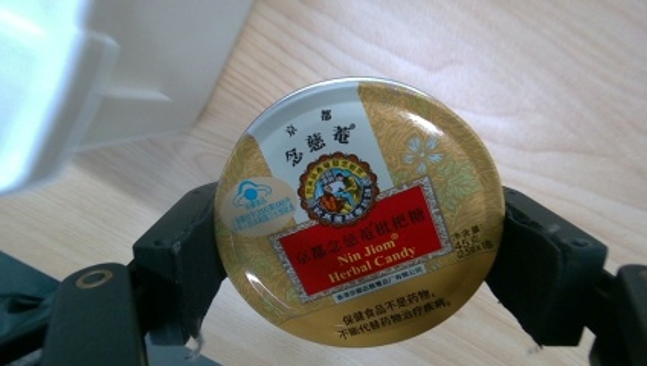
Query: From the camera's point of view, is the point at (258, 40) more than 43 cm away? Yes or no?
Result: no
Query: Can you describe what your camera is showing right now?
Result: A gold, white and red tin of Nin Jiom Herbal Candy is between two black gripper fingers above a light wood-look surface, with part of a white object at the upper left.
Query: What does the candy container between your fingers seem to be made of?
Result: Metal, with a printed lid
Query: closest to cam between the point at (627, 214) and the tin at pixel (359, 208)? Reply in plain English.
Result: The tin at pixel (359, 208) is closer.
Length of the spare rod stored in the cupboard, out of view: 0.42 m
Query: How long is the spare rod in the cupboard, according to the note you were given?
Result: The spare rod is 0.42 m long.
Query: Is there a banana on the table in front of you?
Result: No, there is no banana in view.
